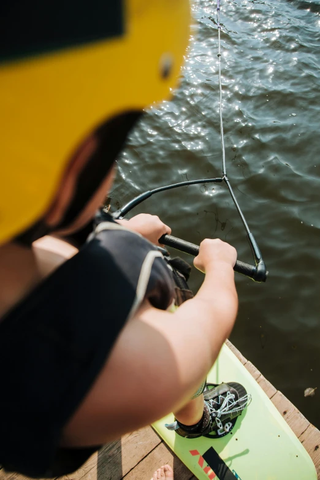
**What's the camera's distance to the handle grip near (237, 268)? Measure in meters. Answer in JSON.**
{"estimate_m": 0.976}

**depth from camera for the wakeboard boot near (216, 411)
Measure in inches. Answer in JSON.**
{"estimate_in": 49.9}

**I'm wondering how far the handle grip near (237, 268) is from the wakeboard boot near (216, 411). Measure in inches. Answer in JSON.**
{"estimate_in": 21.2}

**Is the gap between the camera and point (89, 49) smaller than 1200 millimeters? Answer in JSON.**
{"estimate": true}

